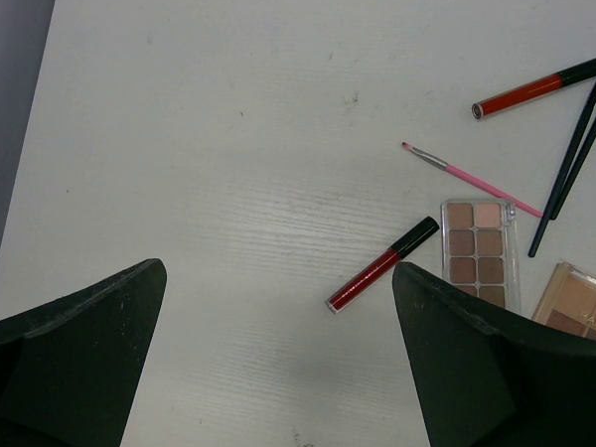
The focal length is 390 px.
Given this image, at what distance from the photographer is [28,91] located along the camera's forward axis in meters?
0.361

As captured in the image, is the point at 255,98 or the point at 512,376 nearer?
the point at 512,376

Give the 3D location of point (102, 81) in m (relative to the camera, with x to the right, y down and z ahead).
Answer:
(-0.175, -0.127, 0.343)

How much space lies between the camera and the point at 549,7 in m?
0.315

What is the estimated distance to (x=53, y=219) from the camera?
331mm

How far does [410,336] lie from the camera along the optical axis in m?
0.128

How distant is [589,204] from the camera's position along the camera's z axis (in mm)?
294

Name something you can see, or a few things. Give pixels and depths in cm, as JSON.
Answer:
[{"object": "pink brush", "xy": [470, 177], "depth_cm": 30.2}, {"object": "red lip tube", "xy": [382, 267], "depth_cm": 29.2}, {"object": "eyeshadow palette", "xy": [480, 253], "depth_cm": 29.3}]

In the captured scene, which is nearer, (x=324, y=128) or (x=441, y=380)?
(x=441, y=380)

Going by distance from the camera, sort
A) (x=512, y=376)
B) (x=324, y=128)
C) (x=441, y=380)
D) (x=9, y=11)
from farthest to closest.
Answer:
1. (x=9, y=11)
2. (x=324, y=128)
3. (x=441, y=380)
4. (x=512, y=376)

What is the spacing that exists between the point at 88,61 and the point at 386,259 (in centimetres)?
31.5

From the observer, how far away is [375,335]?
0.296 m

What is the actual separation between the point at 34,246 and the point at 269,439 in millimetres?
255

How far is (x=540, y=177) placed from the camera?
300 mm

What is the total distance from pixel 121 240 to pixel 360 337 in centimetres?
21.0

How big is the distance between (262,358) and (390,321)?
103 mm

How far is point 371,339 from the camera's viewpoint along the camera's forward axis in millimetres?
295

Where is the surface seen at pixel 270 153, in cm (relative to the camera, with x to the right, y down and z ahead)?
(-2.3, -5.8, 32.1)
